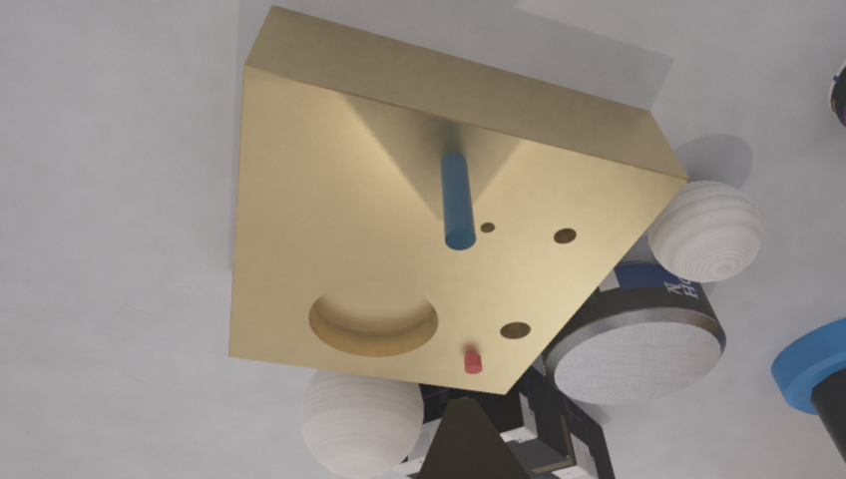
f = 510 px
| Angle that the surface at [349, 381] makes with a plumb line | 0 degrees |
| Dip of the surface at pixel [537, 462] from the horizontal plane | 0 degrees |
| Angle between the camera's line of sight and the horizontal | 44 degrees |
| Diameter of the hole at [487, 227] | 0.5 cm |
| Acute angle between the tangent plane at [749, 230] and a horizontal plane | 50 degrees |
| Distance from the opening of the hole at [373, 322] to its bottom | 1.0 cm |
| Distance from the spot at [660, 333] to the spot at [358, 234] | 14.4 cm |
